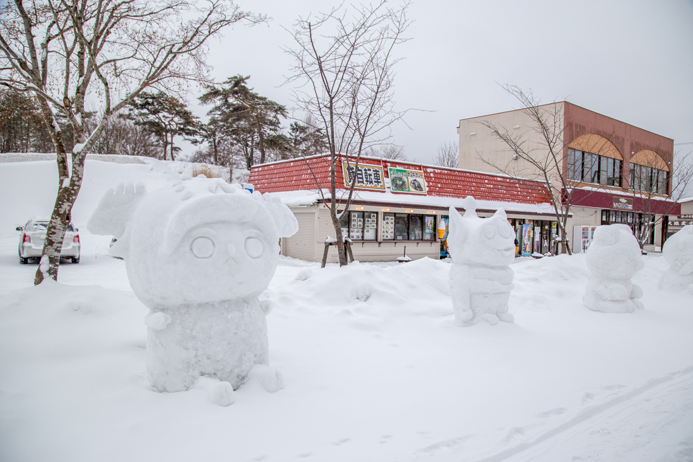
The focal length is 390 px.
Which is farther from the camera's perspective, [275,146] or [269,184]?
[275,146]

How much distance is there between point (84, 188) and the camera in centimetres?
2230

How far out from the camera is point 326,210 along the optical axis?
13.4 meters

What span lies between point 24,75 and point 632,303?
1051 centimetres

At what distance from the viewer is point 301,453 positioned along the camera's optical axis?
2500mm

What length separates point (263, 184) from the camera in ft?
52.9

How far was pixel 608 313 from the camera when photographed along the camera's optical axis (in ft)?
21.6

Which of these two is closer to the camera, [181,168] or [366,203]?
[366,203]

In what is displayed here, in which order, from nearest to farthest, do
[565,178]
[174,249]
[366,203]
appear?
[174,249] → [366,203] → [565,178]

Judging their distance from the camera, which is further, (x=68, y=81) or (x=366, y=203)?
(x=366, y=203)

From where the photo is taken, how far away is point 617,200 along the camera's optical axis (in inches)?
849

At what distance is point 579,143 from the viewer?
2167 centimetres

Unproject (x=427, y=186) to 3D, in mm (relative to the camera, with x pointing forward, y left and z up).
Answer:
(15750, -3275, 1784)

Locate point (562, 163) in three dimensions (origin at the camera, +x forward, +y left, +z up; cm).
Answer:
(2031, -1120, 352)

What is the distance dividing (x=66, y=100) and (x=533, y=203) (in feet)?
61.8

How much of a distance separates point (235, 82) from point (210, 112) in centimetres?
314

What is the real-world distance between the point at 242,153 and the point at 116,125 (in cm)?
999

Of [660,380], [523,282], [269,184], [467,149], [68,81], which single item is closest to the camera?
[660,380]

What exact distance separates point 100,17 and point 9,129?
1919 centimetres

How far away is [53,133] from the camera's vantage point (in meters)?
6.16

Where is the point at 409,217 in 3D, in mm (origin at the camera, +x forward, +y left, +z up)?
(15414, -2496, 518)

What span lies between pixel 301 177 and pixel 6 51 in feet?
30.4

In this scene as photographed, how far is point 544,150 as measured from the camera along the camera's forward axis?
845 inches
